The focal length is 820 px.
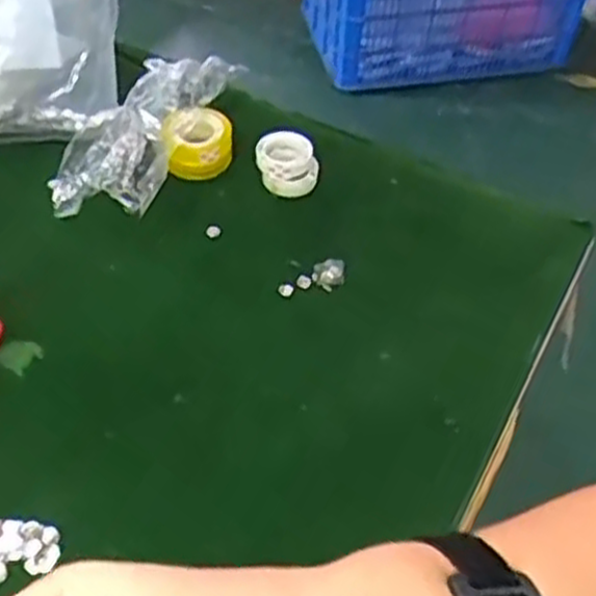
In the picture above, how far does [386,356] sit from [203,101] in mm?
205

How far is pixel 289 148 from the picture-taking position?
0.524 m

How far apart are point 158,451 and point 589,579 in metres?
0.204

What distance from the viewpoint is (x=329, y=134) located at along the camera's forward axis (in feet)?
1.826

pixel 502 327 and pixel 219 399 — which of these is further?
pixel 502 327

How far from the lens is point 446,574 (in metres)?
0.284

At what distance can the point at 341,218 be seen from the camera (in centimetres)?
52.3

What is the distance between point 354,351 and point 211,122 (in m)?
0.184

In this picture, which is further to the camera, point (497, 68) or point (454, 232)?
point (497, 68)

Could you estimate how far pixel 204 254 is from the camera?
0.483 metres

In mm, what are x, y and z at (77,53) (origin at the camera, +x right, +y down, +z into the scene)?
(-146, -162, 534)

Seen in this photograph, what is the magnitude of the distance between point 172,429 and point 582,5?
1638 mm

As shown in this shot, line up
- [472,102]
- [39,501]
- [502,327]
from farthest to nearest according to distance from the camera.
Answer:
[472,102] > [502,327] > [39,501]

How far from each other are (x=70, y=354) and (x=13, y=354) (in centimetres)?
3.0

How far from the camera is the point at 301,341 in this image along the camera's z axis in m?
0.455

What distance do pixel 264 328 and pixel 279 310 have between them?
0.016 metres

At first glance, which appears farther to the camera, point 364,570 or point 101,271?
point 101,271

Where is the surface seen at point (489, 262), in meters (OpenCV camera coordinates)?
(0.116, -0.021, 0.499)

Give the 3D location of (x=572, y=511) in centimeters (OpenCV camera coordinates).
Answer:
(11.3, 8.8, 34.4)

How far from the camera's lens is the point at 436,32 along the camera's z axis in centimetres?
169.8

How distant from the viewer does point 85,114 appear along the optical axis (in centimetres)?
54.4

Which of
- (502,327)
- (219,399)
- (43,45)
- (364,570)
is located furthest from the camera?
(43,45)

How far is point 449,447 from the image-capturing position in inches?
16.40
